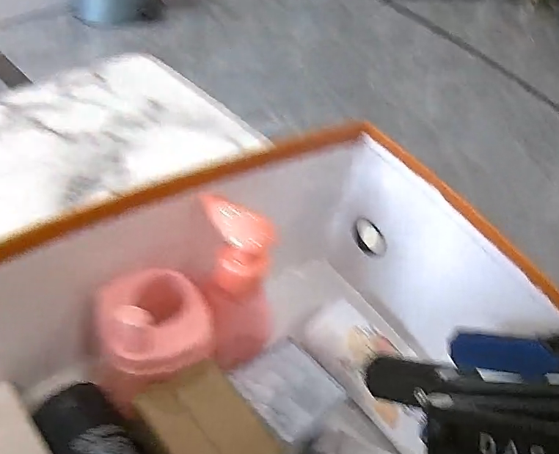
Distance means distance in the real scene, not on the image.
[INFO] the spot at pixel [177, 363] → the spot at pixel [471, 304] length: 171 mm
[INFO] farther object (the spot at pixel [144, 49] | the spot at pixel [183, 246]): The spot at pixel [144, 49]
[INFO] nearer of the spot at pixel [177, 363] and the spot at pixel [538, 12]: The spot at pixel [177, 363]
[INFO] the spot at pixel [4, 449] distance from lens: 212 mm
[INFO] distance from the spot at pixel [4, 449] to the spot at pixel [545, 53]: 2775 mm
